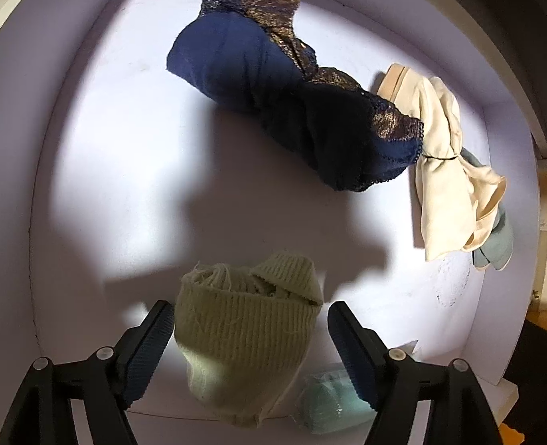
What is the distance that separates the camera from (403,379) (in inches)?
2.30

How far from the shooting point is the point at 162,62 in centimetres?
12.0

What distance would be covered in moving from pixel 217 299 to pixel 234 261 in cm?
5.0

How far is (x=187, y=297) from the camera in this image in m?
0.090

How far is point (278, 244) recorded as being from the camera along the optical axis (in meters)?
0.146

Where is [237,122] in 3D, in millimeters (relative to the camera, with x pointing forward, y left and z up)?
(138, 21, 61)

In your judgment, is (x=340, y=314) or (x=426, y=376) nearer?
(x=426, y=376)

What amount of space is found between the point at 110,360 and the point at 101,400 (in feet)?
0.066

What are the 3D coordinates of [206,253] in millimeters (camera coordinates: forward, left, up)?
(133, 37, -17)

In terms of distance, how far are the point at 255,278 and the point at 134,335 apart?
0.055 m

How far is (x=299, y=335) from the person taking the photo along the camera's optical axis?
89 millimetres

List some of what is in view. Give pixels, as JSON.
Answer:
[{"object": "cream garment", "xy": [443, 181]}]

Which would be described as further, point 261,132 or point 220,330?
point 261,132

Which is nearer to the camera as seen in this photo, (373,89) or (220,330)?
(220,330)

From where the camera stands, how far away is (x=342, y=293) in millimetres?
162

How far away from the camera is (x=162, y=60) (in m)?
0.120

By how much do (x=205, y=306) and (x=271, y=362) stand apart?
0.035m

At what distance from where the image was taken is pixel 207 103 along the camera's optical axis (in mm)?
132
